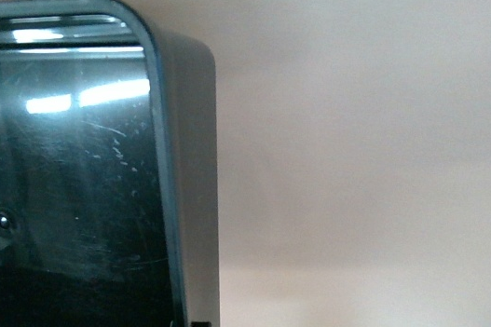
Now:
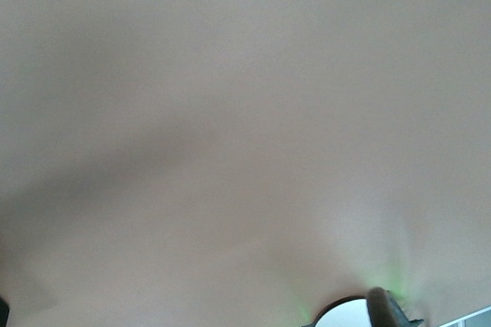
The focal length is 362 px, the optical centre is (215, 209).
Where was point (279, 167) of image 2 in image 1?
[385, 226]
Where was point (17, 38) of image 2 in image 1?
out of view
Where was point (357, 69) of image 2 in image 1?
out of view
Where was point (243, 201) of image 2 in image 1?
[318, 251]
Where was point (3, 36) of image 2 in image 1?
out of view
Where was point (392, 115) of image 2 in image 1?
out of view
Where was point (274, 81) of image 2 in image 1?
[447, 111]
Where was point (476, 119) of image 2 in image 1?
out of view
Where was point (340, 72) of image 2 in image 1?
out of view
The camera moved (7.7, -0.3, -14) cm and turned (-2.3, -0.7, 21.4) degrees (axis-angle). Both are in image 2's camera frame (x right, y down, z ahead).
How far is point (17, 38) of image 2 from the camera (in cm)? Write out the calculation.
Match in image 1: out of view, so can't triangulate
Depth by eye ≈ 35.3 cm
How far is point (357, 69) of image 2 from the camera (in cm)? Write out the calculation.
Match in image 1: out of view, so can't triangulate
Depth by eye ≈ 42.4 cm
